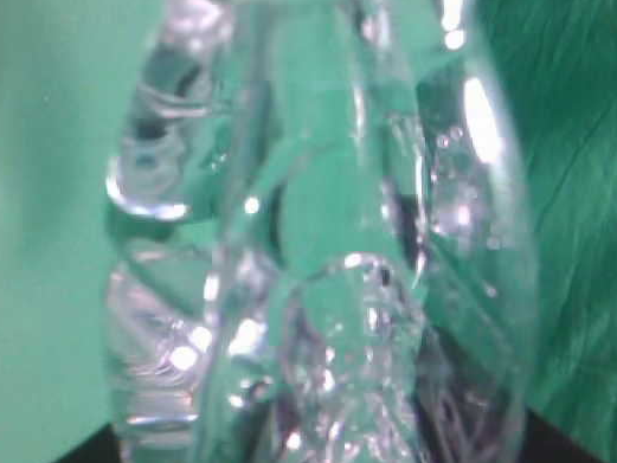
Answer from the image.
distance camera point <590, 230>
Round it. 39cm
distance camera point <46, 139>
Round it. 18cm
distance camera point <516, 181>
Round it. 40cm
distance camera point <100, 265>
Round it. 21cm
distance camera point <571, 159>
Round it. 40cm
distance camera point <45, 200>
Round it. 19cm
